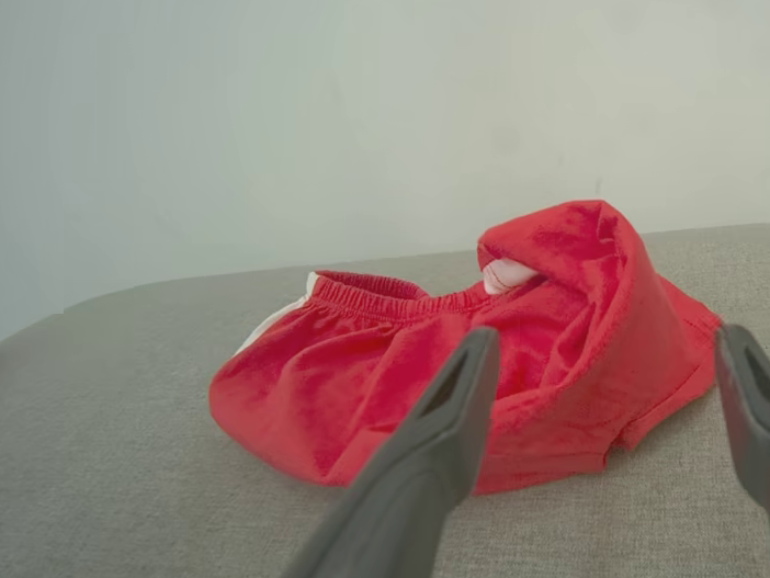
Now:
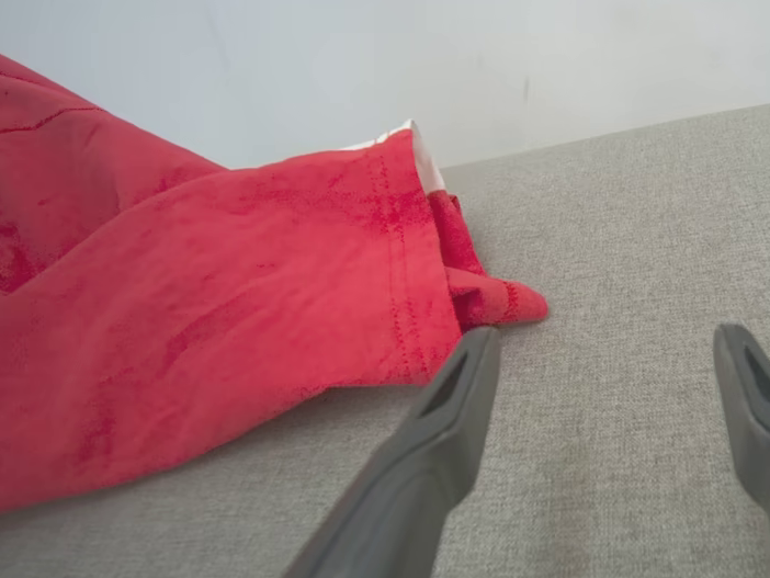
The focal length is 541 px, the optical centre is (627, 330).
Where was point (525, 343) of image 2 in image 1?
hidden
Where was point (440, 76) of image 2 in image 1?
[529, 166]
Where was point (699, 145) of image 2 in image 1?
[757, 253]
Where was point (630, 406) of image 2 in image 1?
[717, 449]
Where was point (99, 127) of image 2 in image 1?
moved
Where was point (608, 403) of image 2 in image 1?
[700, 446]
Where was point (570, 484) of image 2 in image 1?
[676, 500]
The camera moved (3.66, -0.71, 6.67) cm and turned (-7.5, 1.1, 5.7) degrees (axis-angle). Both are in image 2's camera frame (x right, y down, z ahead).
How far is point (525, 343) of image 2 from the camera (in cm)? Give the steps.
In image 1: hidden, so can't triangulate
Depth by eye ~ 20.1 cm
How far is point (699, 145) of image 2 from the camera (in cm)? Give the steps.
In image 1: (757, 253)
Lens distortion: small
Corrected for the turn = (757, 253) rotated by (7.5, -1.1, -5.7) degrees = (738, 167)
Shift in x = 738 - 699 = 39 px
Pixels from centre = 738 - 627 = 111 px
Depth = (focal length * move right - pixels from centre * move ahead) / shift = (541 * 3.66 - 111 * 6.67) / 39 = (1980.06 - 740.37) / 39 = 1239.69 / 39 = 31.8 cm
